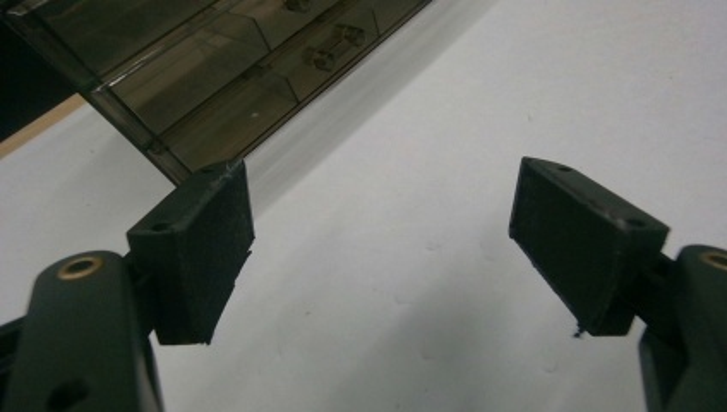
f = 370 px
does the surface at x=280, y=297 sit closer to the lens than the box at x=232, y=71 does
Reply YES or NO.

YES.

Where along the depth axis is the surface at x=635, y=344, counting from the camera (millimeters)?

108

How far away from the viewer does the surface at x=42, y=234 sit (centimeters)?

22.0

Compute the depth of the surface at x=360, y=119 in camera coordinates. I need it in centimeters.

20.2

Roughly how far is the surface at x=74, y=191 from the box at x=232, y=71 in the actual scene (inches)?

5.7

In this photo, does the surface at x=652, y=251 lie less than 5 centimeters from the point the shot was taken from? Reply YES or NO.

NO.

